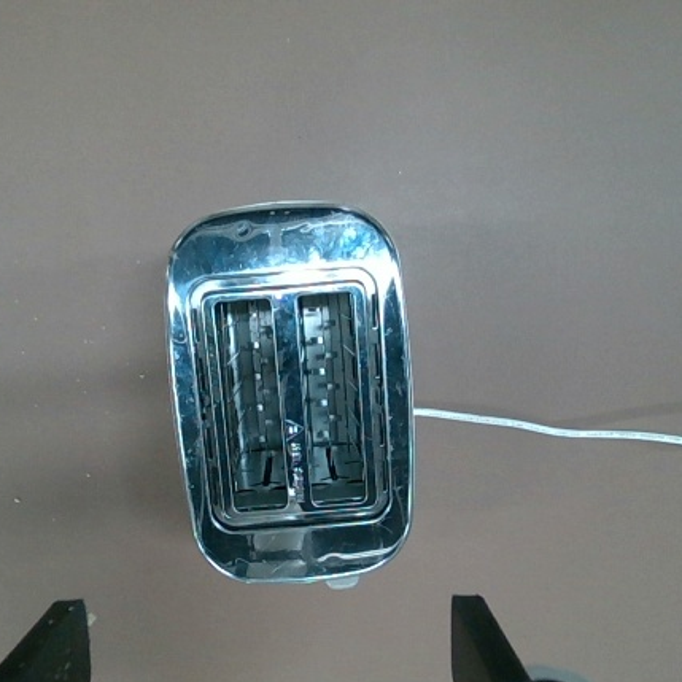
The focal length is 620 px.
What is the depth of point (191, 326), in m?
0.387
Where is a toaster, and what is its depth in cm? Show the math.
Position in the image: (288, 399)
Endpoints: (278, 204), (305, 580)
Size in pixels = sqrt((305 - 278)^2 + (580 - 204)^2) = 377 px
Actual size: about 24.7 cm
Distance = focal length * actual size / size in pixels = 620 * 24.7 / 377 = 40.6 cm
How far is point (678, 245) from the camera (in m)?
0.561
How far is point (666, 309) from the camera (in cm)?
56.9
